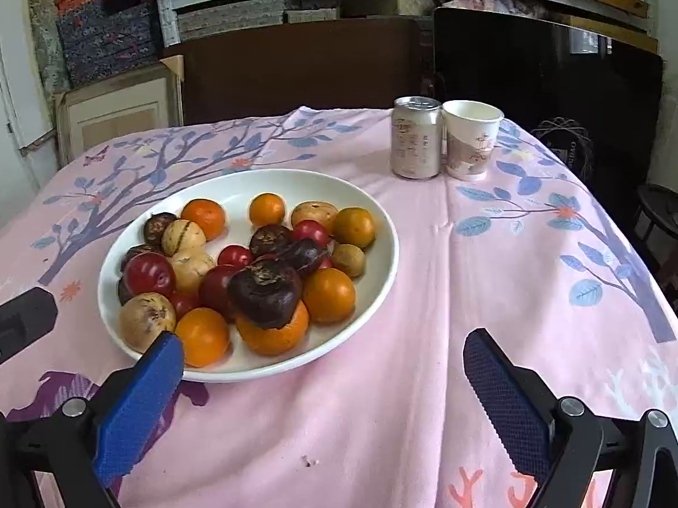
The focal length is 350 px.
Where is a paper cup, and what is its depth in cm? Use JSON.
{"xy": [470, 122], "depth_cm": 34.8}
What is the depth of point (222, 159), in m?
0.498
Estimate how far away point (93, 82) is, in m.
1.108
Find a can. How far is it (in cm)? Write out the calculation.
Pixel: (416, 127)
Endpoints: (391, 137), (442, 138)
Size in the image = sqrt((442 - 391)^2 + (138 - 137)^2) = 51 px
Actual size: about 5.9 cm
Distance = focal length * actual size / size in the image = 350 * 5.9 / 51 = 40.5 cm
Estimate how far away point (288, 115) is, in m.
0.615
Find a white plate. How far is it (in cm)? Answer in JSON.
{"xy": [298, 186], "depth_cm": 37.3}
